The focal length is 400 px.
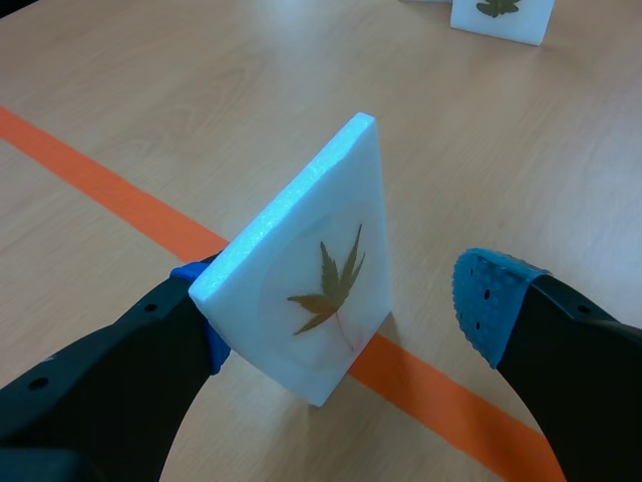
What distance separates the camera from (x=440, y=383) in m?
0.140

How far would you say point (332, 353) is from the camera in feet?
0.416

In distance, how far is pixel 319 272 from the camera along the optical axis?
9.8 cm

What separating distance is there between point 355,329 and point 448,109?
15.2 cm

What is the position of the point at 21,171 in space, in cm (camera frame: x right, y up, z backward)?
(-18.2, 4.7, -23.4)

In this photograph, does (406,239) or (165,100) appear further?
(165,100)

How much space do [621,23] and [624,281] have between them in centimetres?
20.2

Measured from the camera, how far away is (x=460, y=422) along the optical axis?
0.132 m

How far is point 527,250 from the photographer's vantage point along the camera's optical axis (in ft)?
0.549

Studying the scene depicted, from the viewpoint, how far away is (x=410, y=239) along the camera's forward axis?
0.177 m

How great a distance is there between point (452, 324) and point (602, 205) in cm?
9.3

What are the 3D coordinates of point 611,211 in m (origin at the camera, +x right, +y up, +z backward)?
(0.128, 0.017, -0.174)

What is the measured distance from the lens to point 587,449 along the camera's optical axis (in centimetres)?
8.3

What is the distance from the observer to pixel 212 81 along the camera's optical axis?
0.266 metres

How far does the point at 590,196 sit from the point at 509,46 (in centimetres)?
12.9

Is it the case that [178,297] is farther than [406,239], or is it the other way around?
[406,239]

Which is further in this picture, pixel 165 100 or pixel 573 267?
pixel 165 100

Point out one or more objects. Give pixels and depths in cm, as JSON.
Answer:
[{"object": "white leaf tile", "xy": [321, 222], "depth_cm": 8.9}]
